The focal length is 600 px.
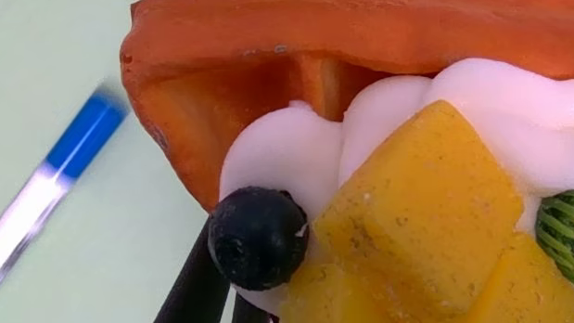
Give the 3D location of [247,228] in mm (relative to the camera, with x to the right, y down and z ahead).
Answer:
(-5, 9, 80)

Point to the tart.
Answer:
(396, 233)

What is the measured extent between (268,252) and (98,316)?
213 millimetres

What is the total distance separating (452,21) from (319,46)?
0.020 m

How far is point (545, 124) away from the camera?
0.259 feet

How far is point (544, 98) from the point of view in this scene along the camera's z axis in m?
0.080

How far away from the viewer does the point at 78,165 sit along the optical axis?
0.264 metres

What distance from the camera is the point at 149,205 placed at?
270 millimetres

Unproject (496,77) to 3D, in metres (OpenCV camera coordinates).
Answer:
(0.029, -0.012, 0.081)

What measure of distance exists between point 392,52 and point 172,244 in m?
0.198

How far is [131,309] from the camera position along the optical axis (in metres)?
0.268

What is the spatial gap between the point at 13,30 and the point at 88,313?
0.128 m

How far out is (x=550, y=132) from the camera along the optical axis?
7.9 cm

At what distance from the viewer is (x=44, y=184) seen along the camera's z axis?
260 mm

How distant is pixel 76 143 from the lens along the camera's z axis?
26.0 centimetres
